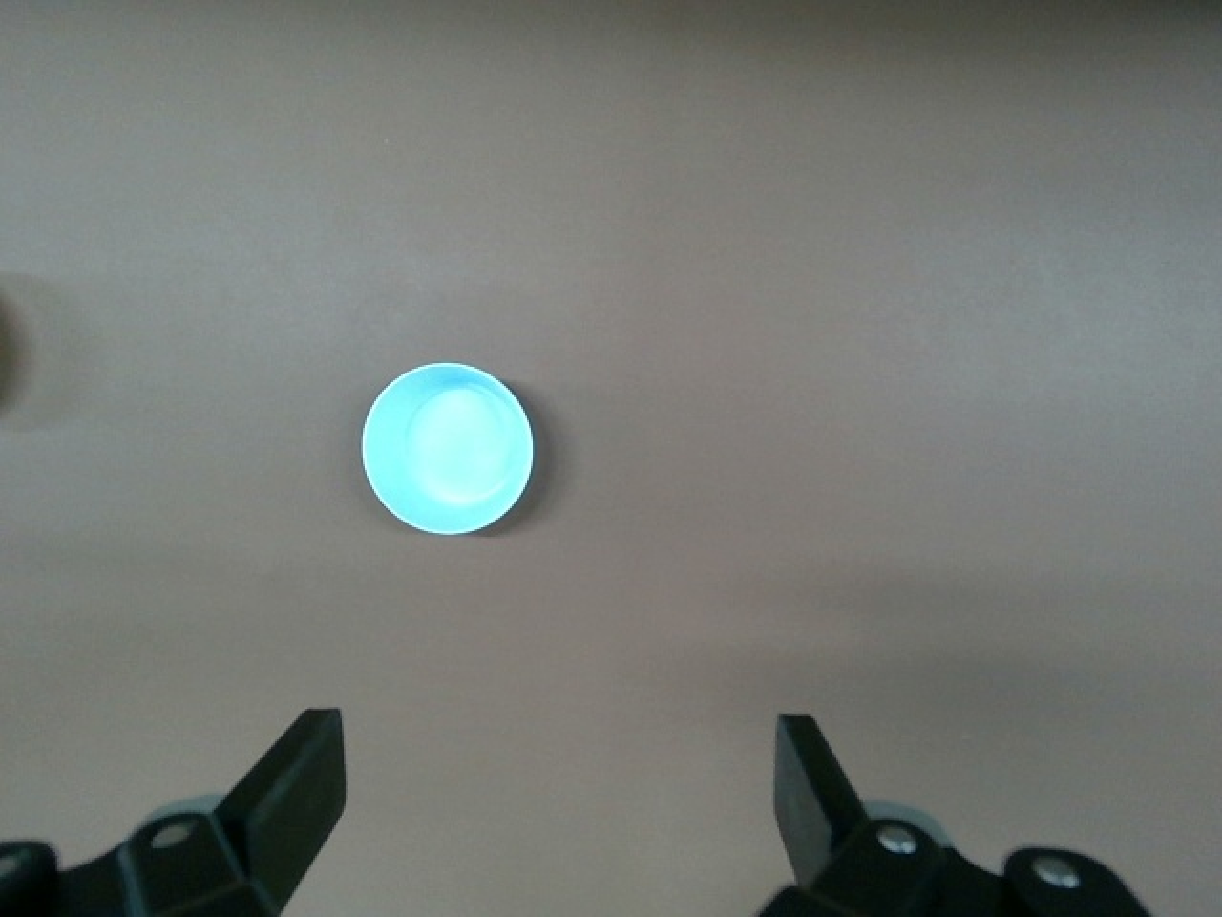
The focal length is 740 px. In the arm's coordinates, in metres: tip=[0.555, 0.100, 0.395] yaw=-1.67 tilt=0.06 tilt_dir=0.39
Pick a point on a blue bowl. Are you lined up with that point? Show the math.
Blue bowl: at (447, 444)
Going straight down, the gripper lands at: (612, 507)
Offset right in the picture ~ -0.123 m
Offset up in the picture ~ 0.050 m
Picture right, in the arm's axes = (cos(yaw), sin(yaw)) = (cos(-1.67), sin(-1.67)) = (-0.099, -0.995)
Picture up, in the arm's axes = (-sin(yaw), cos(yaw)) = (0.995, -0.099)
Move = offset right * picture right + offset up * picture up = -0.123 * (-0.099, -0.995) + 0.050 * (0.995, -0.099) = (0.062, 0.117) m
Goal = tip + move = (0.555, 0.100) + (0.062, 0.117) = (0.617, 0.217) m
Distance to move = sqrt(0.062**2 + 0.117**2) = 0.132 m
Lined up (within 0.02 m)? 0.132 >= 0.02, so no
